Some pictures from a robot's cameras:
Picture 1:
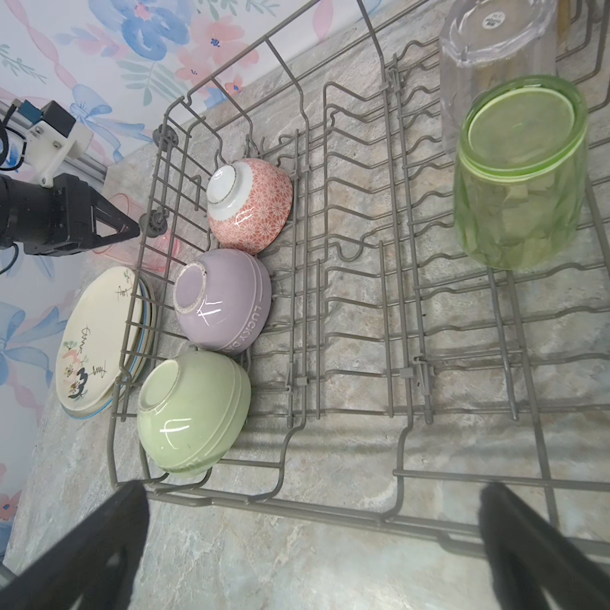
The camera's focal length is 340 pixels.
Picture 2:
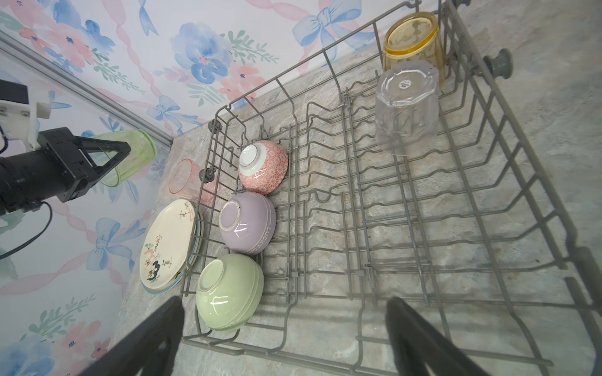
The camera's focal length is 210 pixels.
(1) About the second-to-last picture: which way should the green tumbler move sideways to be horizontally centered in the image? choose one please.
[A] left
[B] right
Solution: [A] left
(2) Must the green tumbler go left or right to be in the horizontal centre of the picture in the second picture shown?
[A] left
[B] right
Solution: [B] right
